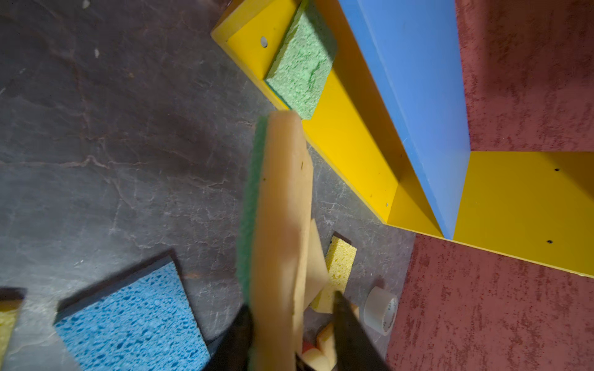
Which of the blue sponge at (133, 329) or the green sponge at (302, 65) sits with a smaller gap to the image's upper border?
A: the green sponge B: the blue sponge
A: the green sponge
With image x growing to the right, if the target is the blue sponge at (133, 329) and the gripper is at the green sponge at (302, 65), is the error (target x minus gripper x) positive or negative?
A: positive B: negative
B: negative
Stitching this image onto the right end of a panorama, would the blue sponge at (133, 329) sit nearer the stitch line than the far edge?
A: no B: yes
B: yes
